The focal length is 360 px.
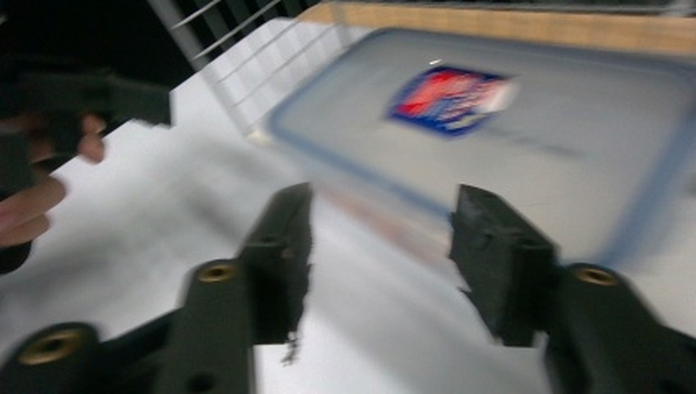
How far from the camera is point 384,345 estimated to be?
0.633 feet

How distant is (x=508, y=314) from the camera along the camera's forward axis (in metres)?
0.077

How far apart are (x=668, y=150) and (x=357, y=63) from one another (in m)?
0.272

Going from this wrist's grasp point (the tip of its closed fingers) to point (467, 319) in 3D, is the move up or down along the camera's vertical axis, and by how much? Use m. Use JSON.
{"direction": "down", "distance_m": 0.058}

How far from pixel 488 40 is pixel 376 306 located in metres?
0.272

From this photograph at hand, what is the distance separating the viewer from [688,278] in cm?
15.6

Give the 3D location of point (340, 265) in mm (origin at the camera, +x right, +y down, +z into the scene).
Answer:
(-4, 45, 236)

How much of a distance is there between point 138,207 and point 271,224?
1.068 ft

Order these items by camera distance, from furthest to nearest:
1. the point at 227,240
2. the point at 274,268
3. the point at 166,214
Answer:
the point at 166,214
the point at 227,240
the point at 274,268

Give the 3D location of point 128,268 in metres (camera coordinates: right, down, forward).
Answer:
(-0.182, 0.060, 0.295)

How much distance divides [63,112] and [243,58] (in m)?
0.354

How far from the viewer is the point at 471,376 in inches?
6.71

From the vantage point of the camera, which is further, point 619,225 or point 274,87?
point 274,87

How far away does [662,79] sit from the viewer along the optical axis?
0.237 meters

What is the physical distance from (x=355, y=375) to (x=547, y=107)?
0.217 meters

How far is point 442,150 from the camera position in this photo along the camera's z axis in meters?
0.255

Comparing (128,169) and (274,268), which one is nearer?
(274,268)

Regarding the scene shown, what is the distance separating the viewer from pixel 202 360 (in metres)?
0.050

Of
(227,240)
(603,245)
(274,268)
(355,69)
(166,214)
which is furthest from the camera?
(355,69)

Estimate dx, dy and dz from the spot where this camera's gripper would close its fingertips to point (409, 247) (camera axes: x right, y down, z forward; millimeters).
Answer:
(31, 26, 116)

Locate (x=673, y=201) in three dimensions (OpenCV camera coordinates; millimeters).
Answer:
(165, 2, 179)

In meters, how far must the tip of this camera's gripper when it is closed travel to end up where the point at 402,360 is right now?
0.109

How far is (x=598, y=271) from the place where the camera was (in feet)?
0.233

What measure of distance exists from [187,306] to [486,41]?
356mm

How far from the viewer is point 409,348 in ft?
0.616

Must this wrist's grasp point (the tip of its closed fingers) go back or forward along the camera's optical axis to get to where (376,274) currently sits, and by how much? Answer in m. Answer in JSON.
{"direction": "forward", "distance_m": 0.110}

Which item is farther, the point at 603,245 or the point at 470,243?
the point at 603,245
